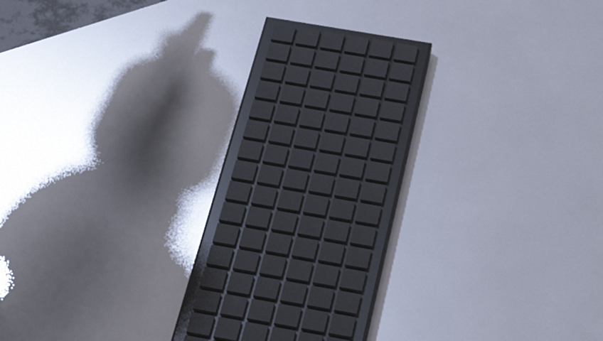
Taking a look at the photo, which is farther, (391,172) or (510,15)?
(510,15)

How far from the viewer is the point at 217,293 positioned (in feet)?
4.311

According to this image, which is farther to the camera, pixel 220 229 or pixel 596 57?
pixel 596 57

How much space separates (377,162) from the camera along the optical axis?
1.380 m

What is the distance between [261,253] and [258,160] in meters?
0.080

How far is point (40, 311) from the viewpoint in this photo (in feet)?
4.350

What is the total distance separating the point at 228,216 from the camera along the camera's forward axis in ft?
4.437

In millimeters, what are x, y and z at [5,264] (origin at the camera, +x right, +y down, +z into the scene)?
(-210, 67, 1349)

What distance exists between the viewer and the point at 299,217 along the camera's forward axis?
135.6 cm

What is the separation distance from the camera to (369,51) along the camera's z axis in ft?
4.744

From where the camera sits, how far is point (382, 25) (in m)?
1.480

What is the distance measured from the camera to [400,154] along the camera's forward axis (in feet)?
4.554

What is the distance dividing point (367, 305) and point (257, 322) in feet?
0.253

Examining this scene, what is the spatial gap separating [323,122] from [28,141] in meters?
0.220

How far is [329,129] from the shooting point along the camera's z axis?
139.8 centimetres

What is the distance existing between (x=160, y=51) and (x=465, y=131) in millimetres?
244

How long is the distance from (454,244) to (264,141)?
0.160 metres

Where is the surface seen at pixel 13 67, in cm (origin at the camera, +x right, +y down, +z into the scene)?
(-22.0, -7.9, 145.5)

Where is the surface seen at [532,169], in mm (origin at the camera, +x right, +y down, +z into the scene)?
(170, -1, 1397)

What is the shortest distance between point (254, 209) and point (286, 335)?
0.353 ft
